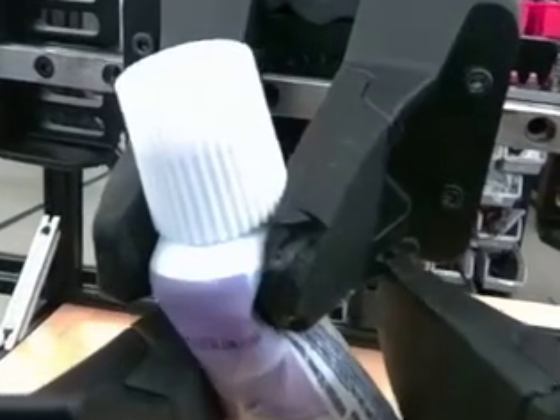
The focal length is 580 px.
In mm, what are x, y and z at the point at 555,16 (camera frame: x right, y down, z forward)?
(977, -688, 2061)

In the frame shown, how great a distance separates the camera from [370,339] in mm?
637

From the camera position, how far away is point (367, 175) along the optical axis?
3.33 inches

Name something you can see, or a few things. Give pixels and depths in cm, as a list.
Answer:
- white-capped tube [205, 175]: 6.0 cm

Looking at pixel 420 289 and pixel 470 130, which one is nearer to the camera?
pixel 420 289

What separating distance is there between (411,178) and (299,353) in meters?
0.059

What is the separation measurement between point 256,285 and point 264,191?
0.011m

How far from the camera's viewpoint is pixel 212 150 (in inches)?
2.36

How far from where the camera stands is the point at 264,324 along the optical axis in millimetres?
68

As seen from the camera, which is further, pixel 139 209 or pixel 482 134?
pixel 482 134

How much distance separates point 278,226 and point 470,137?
6.3 cm

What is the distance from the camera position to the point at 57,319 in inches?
24.91

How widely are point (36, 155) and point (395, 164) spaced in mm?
101

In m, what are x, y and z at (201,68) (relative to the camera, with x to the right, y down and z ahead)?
(-0.008, -0.015, 0.060)

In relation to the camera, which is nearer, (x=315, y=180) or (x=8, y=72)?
(x=315, y=180)

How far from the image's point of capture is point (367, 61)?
103 millimetres

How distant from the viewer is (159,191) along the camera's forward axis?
0.205 feet

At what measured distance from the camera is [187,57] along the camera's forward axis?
0.061 meters
